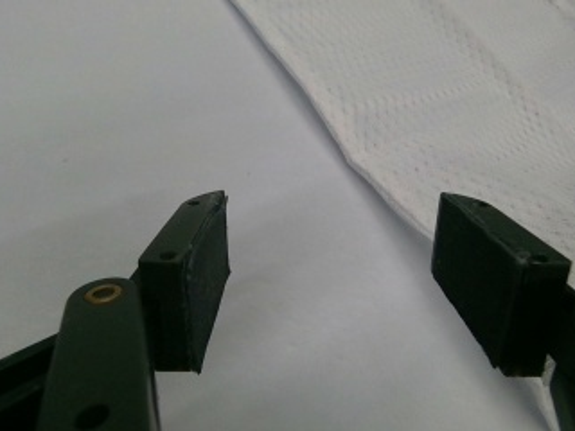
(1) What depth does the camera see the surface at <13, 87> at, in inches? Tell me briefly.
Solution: Maybe 6.2 inches.
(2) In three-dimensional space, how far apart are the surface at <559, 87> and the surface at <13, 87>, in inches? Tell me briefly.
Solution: roughly 12.6 inches
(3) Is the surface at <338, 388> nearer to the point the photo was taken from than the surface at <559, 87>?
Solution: yep
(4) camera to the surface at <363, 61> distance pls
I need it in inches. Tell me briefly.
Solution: Depth: 8.4 inches.
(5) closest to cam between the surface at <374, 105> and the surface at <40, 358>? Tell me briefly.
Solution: Looks like the surface at <40, 358>.
